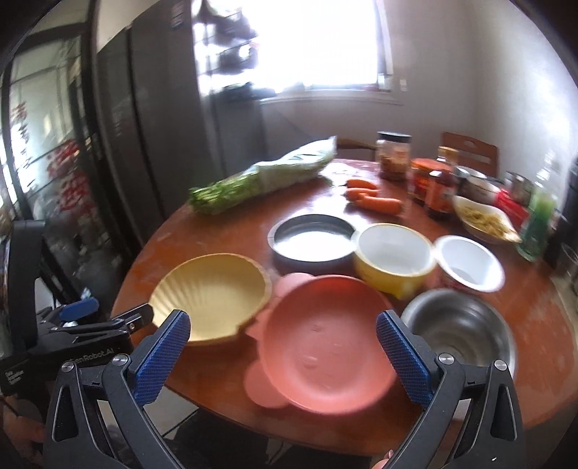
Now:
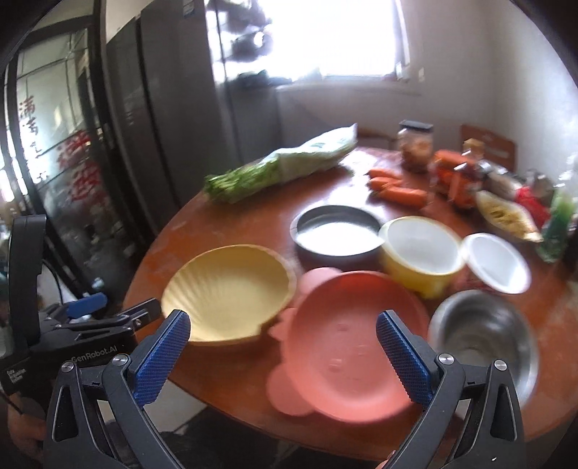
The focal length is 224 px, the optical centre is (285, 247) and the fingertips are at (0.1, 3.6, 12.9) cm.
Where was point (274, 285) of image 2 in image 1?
[252, 289]
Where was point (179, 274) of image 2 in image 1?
[164, 281]
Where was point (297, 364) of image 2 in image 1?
[272, 362]
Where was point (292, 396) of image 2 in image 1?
[268, 390]
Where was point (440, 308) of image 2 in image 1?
[408, 308]
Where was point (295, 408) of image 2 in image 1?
[270, 402]
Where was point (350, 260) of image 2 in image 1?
[324, 265]
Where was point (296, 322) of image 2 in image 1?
[272, 323]
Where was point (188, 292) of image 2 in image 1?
[173, 298]
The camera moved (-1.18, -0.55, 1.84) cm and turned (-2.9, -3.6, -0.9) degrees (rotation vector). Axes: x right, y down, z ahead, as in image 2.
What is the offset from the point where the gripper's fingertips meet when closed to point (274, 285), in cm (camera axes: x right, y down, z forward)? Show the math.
Match in image 1: (252, 289)
Lens distortion: small
Corrected for the turn = (252, 289) rotated by (2.9, 3.6, 0.9) degrees = (266, 277)
Parallax in x = 266 − 274 = -8 px, too small to triangulate
Depth ≈ 25.4 cm
Right of the camera = (x − centre x) × depth / focal length = (274 − 285) × 25.4 / 224 = -1.2 cm
Down from the camera = (y − centre y) × depth / focal length = (285 − 247) × 25.4 / 224 = 4.3 cm
From the fingertips = (right, down, depth) − fingertips = (-1.2, 4.3, 25.4) − (0.1, 3.6, 12.9) = (-1.3, 0.7, 12.5) cm
Between the fingers? no
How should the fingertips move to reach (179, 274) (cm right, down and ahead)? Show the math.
Match in image 1: (164, 281)
Lens distortion: too large to triangulate
Depth ≈ 26.4 cm
Right of the camera ≈ -13.7 cm
Down from the camera ≈ 3.6 cm
From the fingertips = (right, down, depth) − fingertips = (-13.7, 3.6, 26.4) − (0.1, 3.6, 12.9) = (-13.8, 0.0, 13.5) cm
Between the fingers? no
